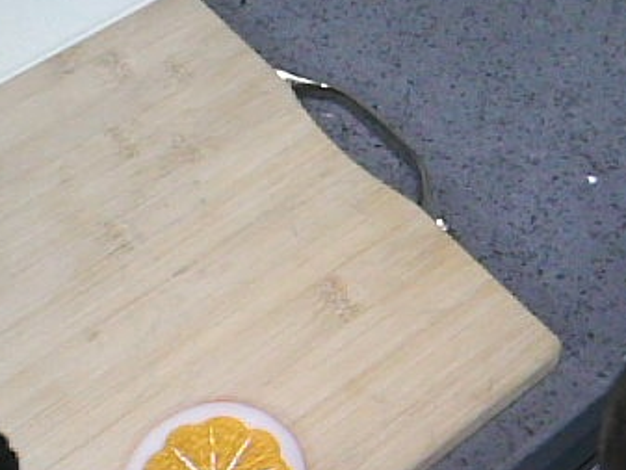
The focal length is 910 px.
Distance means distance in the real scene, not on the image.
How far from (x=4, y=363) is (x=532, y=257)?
194 millimetres

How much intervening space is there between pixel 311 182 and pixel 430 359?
0.09 meters

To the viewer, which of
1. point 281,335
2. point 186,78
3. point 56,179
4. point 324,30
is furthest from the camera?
point 324,30

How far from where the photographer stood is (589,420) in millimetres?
312

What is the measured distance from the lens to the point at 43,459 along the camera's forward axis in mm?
296

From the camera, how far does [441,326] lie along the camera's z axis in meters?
0.31

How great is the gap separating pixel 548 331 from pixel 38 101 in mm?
228

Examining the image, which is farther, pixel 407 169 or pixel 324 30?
pixel 324 30

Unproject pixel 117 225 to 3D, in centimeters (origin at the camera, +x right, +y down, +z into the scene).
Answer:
(-7.4, -0.3, 34.7)

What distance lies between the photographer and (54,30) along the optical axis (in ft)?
1.41

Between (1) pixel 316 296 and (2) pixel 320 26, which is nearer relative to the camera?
(1) pixel 316 296

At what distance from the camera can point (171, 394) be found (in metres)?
0.30

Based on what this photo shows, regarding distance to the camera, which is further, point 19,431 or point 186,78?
point 186,78

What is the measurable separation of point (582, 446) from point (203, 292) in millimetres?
146

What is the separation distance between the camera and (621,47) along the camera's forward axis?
39.7 cm

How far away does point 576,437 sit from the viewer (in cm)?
31.3

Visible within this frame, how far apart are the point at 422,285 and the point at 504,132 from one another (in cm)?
9.1

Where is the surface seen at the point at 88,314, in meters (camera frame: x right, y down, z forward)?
(-0.080, 0.029, 0.326)

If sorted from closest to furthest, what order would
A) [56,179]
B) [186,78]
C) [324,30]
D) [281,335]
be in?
[281,335], [56,179], [186,78], [324,30]

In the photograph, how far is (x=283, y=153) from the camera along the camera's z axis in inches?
14.19

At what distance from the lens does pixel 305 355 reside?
1.014ft

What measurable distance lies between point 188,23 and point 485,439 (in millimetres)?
223

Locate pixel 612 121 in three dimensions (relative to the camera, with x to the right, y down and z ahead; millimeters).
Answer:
(123, -46, 375)
